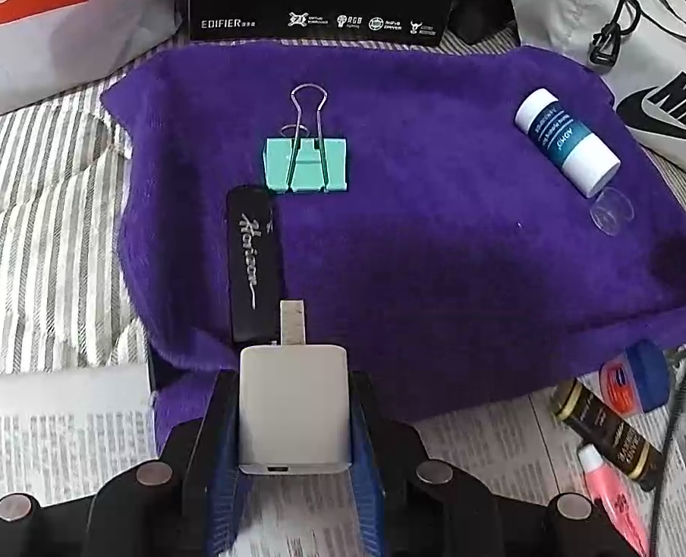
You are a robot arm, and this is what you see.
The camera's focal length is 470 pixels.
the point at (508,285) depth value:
232 mm
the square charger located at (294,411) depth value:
104 mm
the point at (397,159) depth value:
264 mm
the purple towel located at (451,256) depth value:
234 mm
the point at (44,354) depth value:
169 mm
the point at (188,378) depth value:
142 mm
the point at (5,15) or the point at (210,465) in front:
the point at (210,465)
